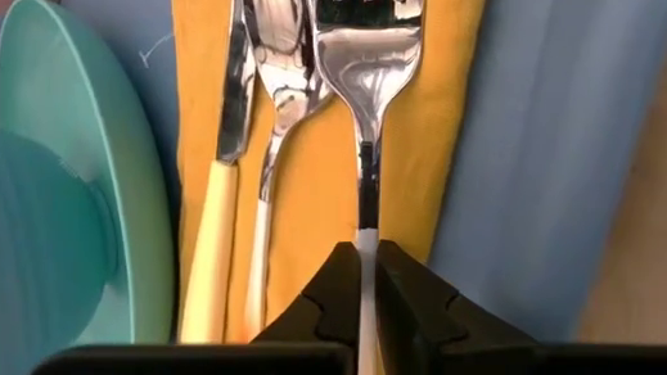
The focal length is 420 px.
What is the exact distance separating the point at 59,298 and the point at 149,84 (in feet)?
0.386

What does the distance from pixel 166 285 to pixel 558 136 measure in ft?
0.570

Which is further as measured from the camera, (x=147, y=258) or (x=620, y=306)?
(x=147, y=258)

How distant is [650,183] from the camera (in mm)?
82

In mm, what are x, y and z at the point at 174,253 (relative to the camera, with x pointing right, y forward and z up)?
(-77, 200, -32)

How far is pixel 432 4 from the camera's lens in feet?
0.327

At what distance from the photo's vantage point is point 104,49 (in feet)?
0.652

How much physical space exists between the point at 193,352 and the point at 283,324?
0.030 m

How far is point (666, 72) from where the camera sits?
78 millimetres

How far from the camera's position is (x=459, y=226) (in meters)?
0.112

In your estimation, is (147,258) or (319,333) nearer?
(319,333)

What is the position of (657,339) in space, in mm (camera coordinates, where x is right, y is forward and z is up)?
(67, 86, -31)

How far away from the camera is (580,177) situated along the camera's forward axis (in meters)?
0.089

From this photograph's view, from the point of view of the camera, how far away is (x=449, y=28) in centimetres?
9.8

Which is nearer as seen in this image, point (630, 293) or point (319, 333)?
point (319, 333)

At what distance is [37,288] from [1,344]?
0.027 m

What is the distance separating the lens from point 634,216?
85 mm

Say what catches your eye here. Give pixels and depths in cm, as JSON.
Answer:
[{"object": "fork", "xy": [368, 69], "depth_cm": 10.5}]
